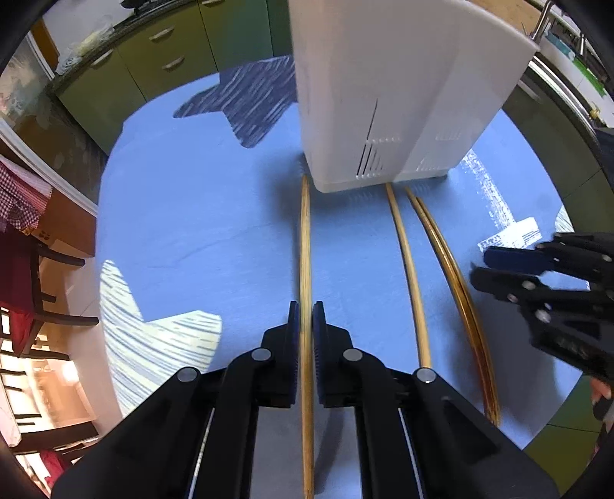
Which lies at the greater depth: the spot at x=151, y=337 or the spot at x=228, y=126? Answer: the spot at x=228, y=126
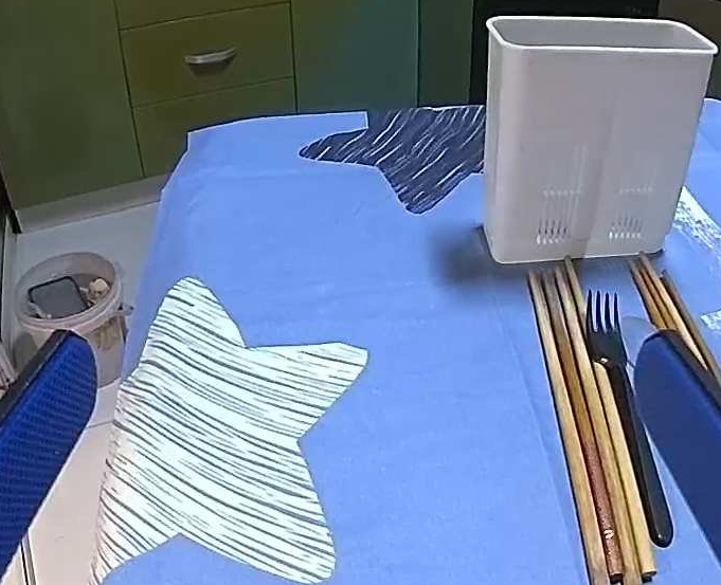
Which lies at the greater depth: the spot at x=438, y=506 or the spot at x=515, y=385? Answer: the spot at x=515, y=385
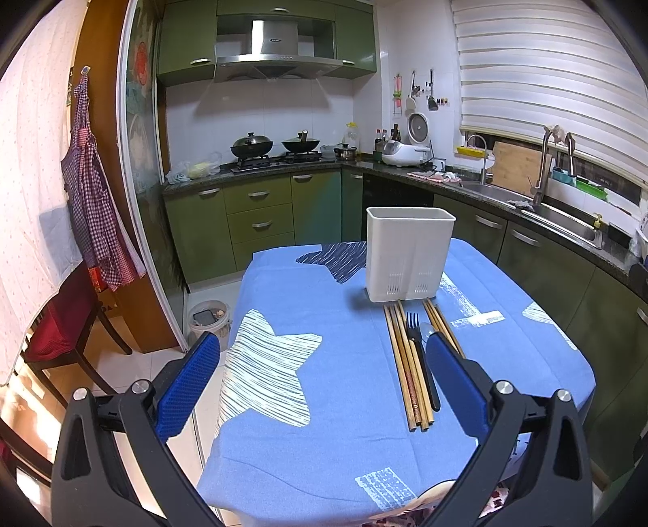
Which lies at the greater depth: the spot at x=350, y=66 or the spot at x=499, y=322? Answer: the spot at x=350, y=66
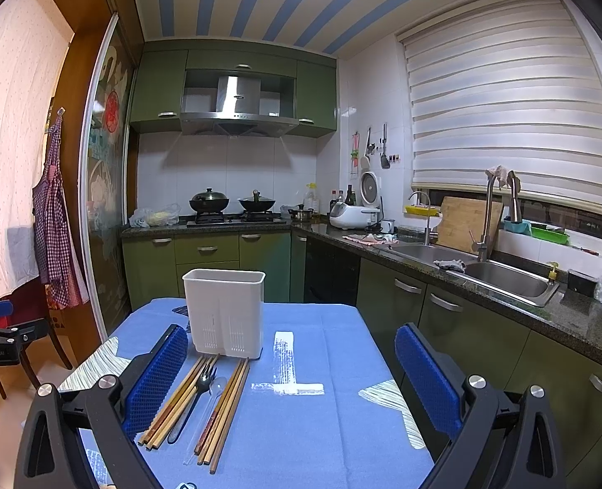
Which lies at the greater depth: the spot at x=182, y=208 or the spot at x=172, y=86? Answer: the spot at x=182, y=208
